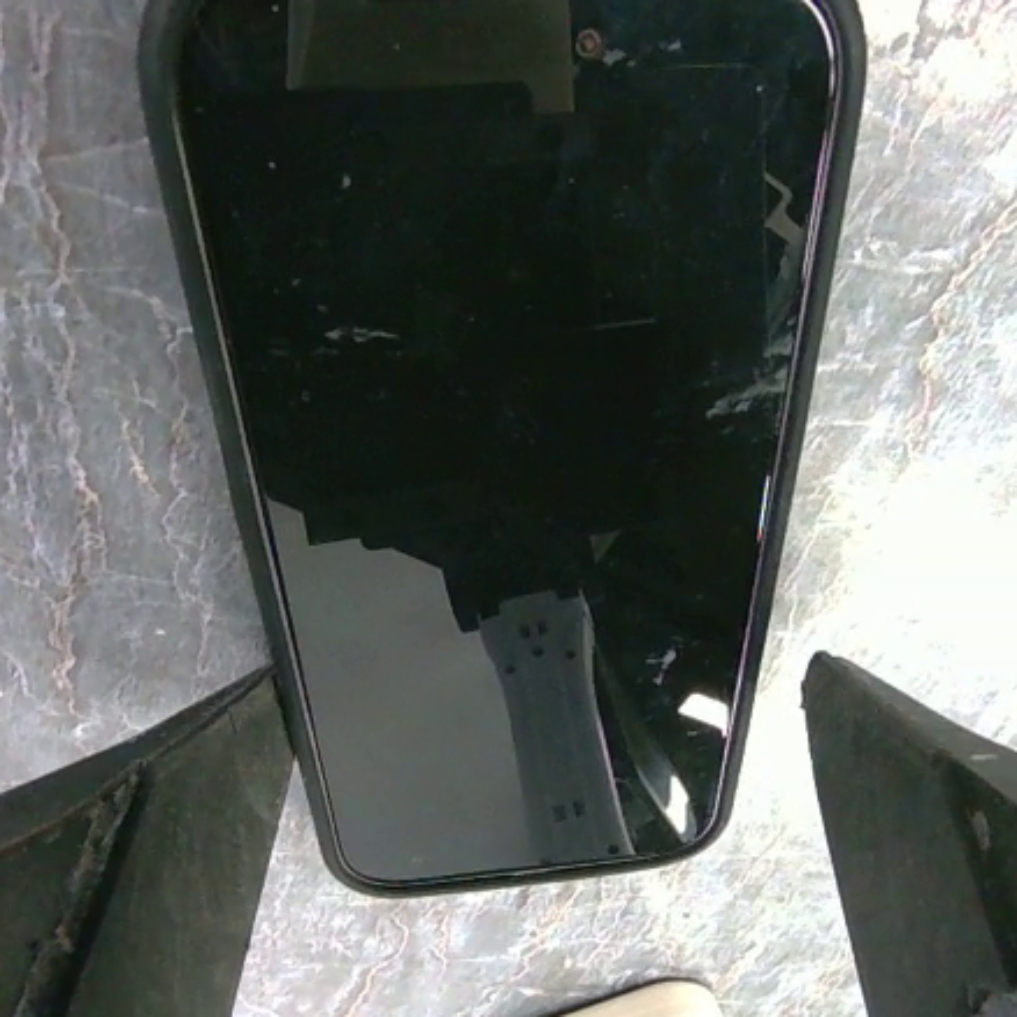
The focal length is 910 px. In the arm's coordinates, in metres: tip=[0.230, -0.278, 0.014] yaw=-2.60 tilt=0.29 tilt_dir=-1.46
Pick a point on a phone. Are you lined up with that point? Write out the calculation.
Phone: pixel (502, 419)
Spot straight below the gripper: (551, 674)
Offset right in the image: about -0.006 m
Offset up in the image: about 0.049 m
Image right, in the arm's axes = (cos(yaw), sin(yaw)) = (cos(-2.60), sin(-2.60)) = (-0.857, -0.516)
Image up, in the arm's axes = (-sin(yaw), cos(yaw)) = (0.516, -0.857)
Move = offset right * image right + offset up * image up = -0.006 * (-0.857, -0.516) + 0.049 * (0.516, -0.857) = (0.030, -0.039) m
New position = tip + move = (0.230, -0.278) + (0.030, -0.039) = (0.260, -0.317) m
Distance to move = sqrt(0.030^2 + (-0.039)^2) = 0.049 m
Lined up (within 0.02 m)? 0.049 >= 0.02, so no
